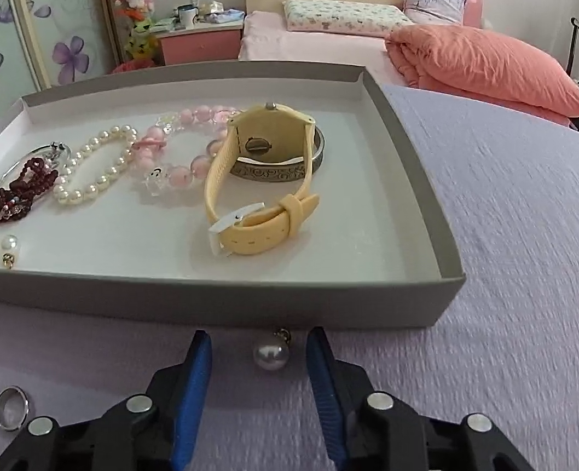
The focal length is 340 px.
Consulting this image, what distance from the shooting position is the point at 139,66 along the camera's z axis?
162.8cm

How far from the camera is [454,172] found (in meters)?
0.209

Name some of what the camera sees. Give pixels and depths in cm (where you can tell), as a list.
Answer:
- pink bead bracelet [179, 145]
- pearl bracelet [95, 171]
- shallow grey tray [179, 290]: 10.6 cm
- silver ring [12, 408]
- engraved metal bangle [288, 167]
- pearl earring [9, 246]: 15.0 cm

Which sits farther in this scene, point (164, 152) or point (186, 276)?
point (164, 152)

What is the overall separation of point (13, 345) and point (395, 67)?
1.372 m

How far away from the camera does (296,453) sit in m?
0.099

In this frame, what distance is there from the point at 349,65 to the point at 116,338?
248 mm

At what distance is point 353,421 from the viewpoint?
7.1cm

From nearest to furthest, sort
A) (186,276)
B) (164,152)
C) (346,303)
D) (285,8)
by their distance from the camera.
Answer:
(346,303) < (186,276) < (164,152) < (285,8)

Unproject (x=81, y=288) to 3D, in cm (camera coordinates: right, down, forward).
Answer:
(-7.7, 1.9, 10.8)

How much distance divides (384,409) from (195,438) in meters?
0.048

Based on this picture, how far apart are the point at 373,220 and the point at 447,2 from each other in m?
2.102

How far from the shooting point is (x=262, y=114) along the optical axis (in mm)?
166

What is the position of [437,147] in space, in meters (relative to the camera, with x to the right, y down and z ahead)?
(0.111, -0.066, 0.230)

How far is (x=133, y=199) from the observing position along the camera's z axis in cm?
17.8

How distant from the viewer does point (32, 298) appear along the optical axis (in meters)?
0.117

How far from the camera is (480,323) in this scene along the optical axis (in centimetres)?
13.4

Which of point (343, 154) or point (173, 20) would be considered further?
point (173, 20)
